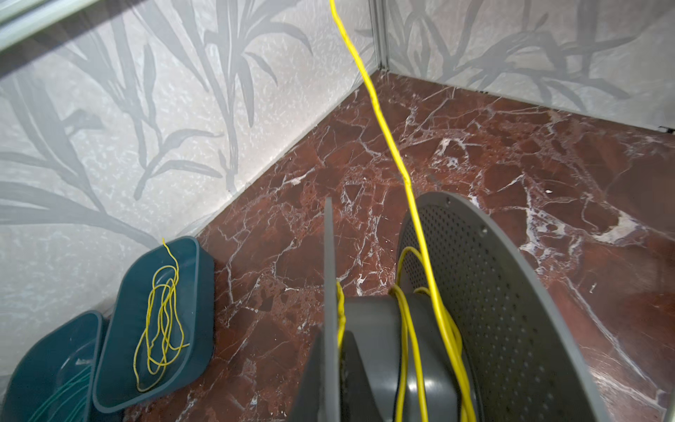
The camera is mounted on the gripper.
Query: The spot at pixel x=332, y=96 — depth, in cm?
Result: 71.7
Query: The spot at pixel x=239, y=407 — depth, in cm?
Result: 34.6
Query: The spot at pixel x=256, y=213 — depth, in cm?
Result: 54.3
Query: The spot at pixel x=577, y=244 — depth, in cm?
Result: 34.3
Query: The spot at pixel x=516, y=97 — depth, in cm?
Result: 53.8
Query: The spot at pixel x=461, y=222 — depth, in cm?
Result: 11.6
